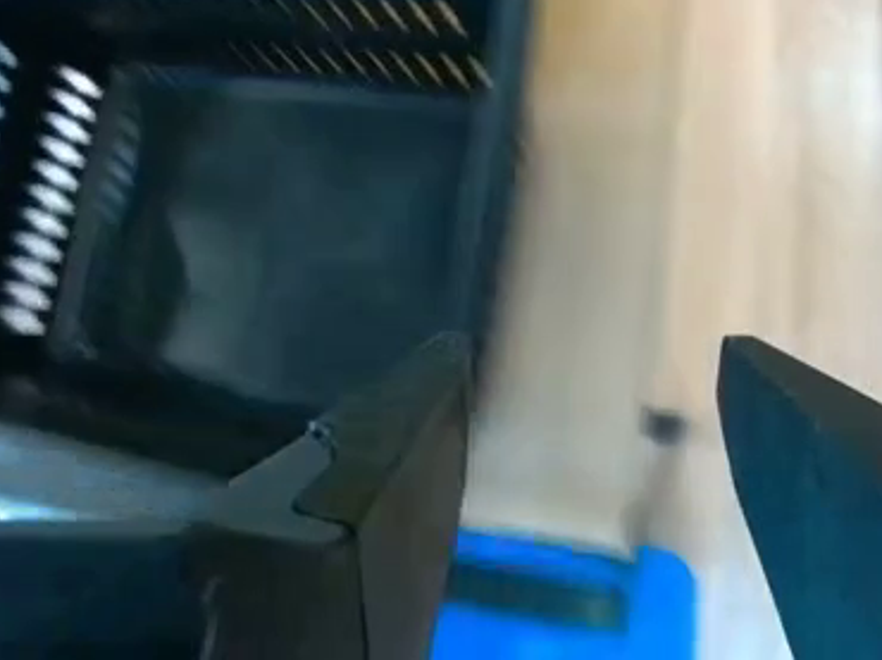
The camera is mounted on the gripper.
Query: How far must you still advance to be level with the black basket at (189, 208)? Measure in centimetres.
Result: 12.6 centimetres or so.
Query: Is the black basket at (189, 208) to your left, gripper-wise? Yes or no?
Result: yes
